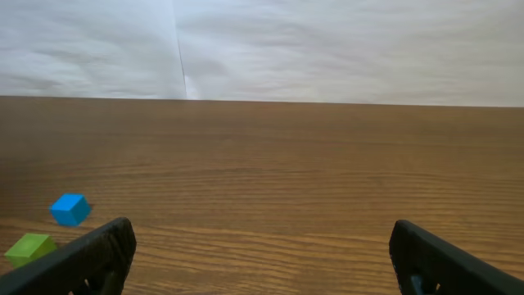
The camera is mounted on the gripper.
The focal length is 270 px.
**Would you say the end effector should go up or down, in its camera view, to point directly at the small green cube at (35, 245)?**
Down.

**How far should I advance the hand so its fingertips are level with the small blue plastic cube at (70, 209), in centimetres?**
~16.4 centimetres.

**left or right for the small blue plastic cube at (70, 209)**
Left.

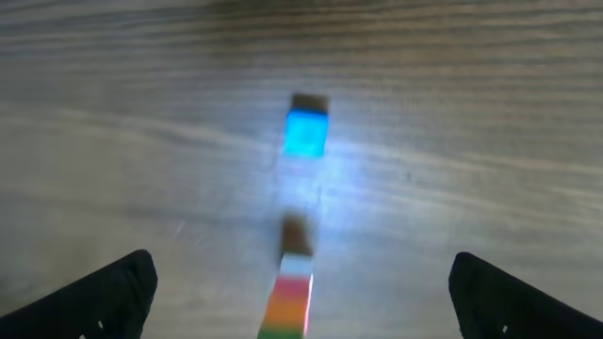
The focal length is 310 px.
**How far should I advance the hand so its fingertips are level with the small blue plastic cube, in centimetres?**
~12.3 centimetres.

